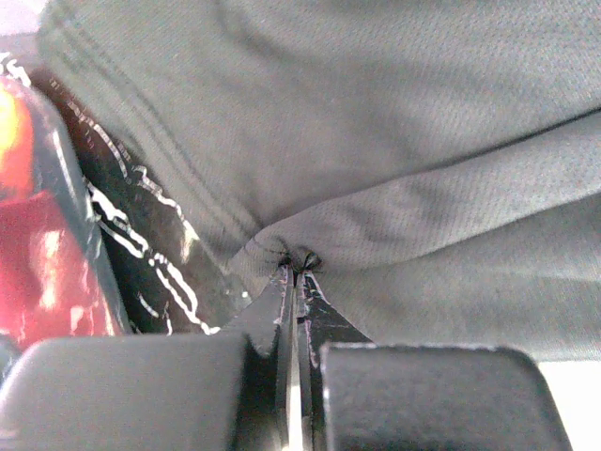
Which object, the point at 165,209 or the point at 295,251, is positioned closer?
the point at 295,251

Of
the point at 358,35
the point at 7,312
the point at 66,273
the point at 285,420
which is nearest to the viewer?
the point at 285,420

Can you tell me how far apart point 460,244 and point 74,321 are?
0.178 m

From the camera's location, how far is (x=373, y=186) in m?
0.135

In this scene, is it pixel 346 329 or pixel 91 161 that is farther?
pixel 91 161

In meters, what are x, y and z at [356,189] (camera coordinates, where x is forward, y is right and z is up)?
(0.139, 0.021, 0.015)

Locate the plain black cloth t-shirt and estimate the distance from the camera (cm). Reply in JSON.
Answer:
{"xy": [376, 141], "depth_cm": 12.9}

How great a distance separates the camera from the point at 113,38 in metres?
0.146

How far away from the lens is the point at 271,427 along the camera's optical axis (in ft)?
0.215

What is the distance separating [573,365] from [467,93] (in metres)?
0.111

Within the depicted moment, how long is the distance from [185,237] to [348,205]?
0.086 m

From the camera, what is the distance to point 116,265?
210mm

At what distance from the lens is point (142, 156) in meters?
0.165

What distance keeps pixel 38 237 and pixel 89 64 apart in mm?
78

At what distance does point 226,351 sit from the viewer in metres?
0.034

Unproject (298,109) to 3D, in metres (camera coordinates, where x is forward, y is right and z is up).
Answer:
(0.132, -0.001, 0.043)

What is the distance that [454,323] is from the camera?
0.148 m

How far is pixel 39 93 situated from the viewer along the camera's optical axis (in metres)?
0.167
